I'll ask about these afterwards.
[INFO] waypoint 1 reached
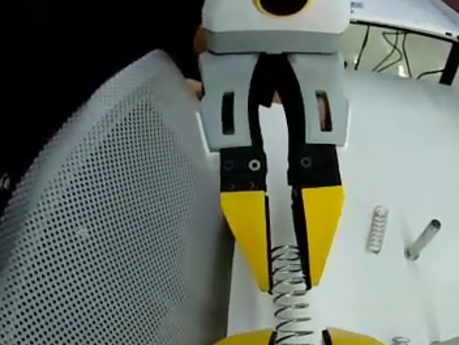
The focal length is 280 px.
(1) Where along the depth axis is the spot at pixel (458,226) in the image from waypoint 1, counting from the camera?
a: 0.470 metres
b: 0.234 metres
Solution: b
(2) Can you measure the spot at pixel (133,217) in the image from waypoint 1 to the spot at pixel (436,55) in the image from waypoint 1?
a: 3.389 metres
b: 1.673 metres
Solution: a
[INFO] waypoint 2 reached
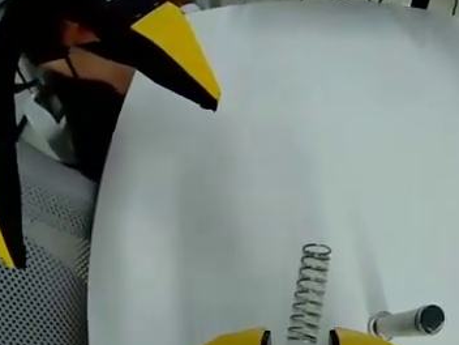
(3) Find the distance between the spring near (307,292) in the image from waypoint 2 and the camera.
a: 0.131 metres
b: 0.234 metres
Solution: a
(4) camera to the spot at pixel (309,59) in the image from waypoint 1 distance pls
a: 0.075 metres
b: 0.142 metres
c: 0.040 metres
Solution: b
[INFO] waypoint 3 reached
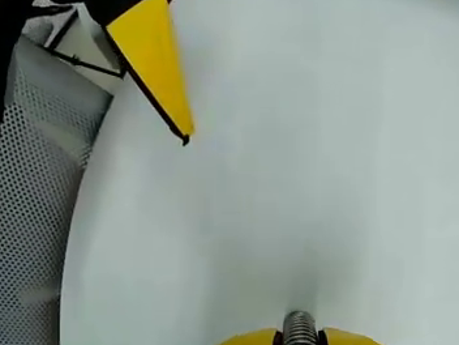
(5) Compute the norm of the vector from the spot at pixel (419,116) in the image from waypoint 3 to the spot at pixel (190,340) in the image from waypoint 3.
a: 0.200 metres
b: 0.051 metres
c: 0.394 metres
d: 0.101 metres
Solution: a
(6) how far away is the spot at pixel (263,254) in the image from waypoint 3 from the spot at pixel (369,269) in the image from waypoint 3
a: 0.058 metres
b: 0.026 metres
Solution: a
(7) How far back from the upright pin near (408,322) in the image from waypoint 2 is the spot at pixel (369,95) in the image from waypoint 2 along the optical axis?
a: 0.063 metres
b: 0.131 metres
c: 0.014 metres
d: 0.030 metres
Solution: b
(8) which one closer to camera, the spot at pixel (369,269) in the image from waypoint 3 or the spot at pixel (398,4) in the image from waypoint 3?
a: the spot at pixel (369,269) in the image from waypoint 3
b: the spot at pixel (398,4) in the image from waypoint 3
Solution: a
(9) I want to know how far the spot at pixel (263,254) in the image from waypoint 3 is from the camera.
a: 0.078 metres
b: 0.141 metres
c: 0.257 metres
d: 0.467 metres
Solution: b
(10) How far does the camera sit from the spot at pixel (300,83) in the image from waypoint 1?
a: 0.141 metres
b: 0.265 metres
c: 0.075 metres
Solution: a
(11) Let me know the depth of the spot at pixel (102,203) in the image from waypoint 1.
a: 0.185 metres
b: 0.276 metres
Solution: a
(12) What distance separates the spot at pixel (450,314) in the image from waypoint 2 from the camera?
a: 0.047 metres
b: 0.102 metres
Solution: b
